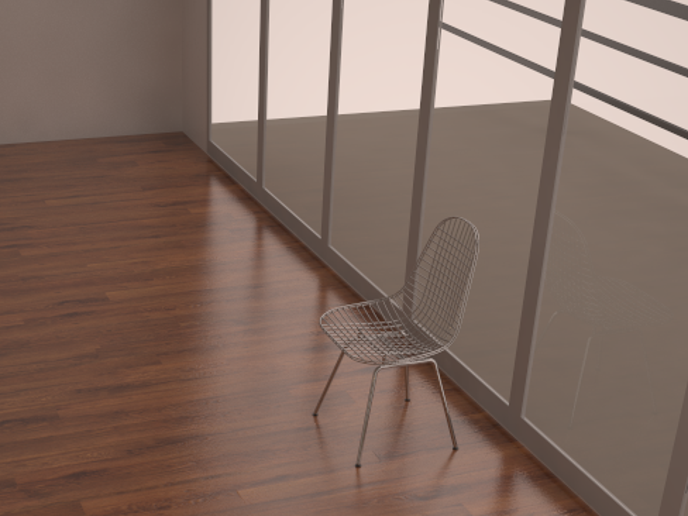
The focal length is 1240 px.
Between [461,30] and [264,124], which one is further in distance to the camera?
[264,124]

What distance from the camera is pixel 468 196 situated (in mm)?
5402

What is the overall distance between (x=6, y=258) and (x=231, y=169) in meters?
1.90

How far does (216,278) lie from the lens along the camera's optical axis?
21.9ft

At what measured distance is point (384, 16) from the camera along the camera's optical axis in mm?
5988

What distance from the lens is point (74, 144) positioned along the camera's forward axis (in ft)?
28.7

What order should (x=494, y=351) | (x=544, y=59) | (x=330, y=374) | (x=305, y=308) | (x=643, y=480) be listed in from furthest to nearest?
(x=305, y=308), (x=330, y=374), (x=494, y=351), (x=544, y=59), (x=643, y=480)

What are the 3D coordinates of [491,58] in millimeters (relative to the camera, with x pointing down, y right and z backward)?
(-777, 583, -5143)

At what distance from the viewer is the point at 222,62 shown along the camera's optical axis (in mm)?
8185

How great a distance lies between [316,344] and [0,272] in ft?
5.98

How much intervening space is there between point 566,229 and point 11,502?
2.31m

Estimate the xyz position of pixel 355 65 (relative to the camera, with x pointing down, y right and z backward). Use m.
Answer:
(-0.93, 0.06, -6.33)

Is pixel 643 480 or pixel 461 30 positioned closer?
pixel 643 480

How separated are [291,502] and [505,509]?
82 centimetres

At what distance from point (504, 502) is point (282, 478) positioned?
0.87m

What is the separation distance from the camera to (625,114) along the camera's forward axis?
14.3 ft

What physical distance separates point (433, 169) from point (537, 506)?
65.9 inches

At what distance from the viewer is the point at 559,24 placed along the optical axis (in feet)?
15.4

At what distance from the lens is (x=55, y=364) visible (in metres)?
5.63

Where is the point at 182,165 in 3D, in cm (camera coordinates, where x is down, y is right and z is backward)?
(-60, -108, -845)

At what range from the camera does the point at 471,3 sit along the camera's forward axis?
525cm

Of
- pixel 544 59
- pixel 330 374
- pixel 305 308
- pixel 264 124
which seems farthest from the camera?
pixel 264 124

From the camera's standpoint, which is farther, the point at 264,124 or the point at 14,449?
the point at 264,124
